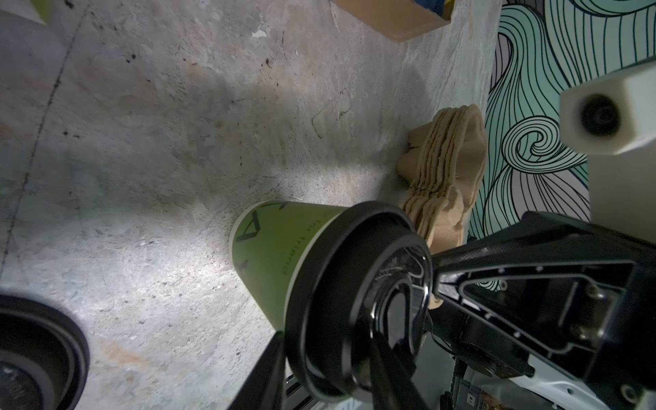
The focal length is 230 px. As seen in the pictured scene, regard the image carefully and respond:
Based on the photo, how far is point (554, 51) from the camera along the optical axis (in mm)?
467

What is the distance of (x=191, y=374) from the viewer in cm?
17.0

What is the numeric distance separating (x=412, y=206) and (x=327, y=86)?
0.137 meters

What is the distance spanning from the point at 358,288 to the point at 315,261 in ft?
0.060

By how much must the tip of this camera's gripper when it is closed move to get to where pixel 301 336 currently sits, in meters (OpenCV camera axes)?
(-0.007, -0.008, -0.011)

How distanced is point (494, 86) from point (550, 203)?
28.0 centimetres

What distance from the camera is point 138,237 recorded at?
5.33 inches

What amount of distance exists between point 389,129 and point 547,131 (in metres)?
0.460

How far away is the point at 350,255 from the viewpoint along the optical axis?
0.090 m

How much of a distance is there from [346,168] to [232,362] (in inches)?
7.64

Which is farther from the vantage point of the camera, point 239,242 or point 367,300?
point 239,242

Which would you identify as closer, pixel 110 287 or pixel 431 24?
pixel 110 287

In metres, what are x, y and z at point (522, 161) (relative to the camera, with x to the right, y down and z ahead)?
(0.461, -0.106, 0.530)

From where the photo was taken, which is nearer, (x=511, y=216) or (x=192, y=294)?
(x=192, y=294)

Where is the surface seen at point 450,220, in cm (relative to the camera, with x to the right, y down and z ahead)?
(14.1, 1.0, 25.5)

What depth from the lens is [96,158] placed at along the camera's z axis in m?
0.118

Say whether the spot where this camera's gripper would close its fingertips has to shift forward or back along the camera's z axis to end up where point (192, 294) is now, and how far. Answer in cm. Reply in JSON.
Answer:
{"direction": "forward", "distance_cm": 6.7}

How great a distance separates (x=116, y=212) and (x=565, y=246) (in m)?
0.242

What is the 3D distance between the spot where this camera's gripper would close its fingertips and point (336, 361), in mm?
14

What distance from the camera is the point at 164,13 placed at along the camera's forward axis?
126 millimetres

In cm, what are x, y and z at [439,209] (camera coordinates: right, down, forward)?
(11.3, -0.1, 22.2)

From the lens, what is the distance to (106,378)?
136 millimetres

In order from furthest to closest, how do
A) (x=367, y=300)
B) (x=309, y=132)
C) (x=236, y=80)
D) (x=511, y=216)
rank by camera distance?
(x=511, y=216)
(x=309, y=132)
(x=236, y=80)
(x=367, y=300)

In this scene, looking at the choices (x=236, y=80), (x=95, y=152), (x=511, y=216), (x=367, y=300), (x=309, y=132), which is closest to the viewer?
(x=367, y=300)

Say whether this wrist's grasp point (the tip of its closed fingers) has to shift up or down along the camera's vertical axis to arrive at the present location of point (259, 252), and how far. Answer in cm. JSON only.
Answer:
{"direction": "up", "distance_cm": 2.9}

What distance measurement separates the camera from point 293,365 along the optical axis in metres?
0.087

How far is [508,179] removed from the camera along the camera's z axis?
0.553 meters
